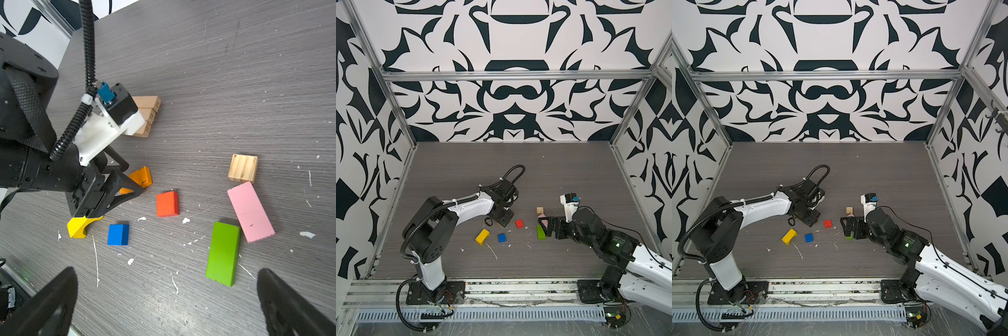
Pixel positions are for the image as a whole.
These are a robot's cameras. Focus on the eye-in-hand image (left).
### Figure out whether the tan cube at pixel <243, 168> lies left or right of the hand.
Right

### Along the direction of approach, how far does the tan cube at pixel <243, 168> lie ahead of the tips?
Around 143 mm

